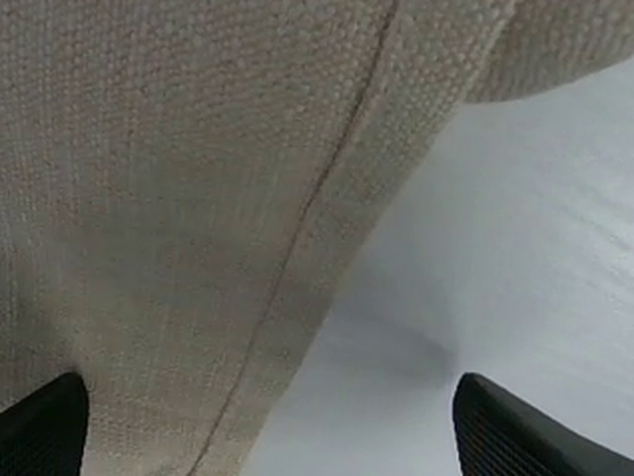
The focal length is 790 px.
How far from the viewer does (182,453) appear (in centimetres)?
15.9

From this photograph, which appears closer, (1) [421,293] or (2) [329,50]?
(2) [329,50]

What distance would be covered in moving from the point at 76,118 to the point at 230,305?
4.3 centimetres

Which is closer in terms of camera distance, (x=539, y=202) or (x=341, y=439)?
(x=539, y=202)

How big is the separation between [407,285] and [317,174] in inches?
1.26

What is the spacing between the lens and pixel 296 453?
16.6cm

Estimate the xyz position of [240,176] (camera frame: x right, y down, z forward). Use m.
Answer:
(-0.012, -0.009, 0.118)

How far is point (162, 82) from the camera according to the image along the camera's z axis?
0.11 meters

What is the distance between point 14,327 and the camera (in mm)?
134

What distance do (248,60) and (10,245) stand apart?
0.05 metres

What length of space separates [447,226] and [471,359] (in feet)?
0.11

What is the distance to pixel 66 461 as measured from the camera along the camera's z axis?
0.13m

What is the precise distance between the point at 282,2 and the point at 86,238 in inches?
1.94

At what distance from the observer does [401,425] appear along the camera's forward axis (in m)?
0.16

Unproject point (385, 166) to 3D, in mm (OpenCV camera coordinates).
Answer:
(10, -11, 119)

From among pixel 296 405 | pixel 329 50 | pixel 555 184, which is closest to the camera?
pixel 329 50

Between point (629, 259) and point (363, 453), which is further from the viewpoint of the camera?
point (363, 453)

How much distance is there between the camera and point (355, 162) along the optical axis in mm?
118

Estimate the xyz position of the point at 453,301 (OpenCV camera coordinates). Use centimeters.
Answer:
(2.5, 1.2, 14.3)

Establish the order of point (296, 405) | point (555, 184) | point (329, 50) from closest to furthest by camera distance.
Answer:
1. point (329, 50)
2. point (555, 184)
3. point (296, 405)

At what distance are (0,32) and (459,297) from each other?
0.285 feet

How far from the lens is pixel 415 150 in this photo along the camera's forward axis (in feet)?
0.38

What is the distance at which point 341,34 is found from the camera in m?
0.10
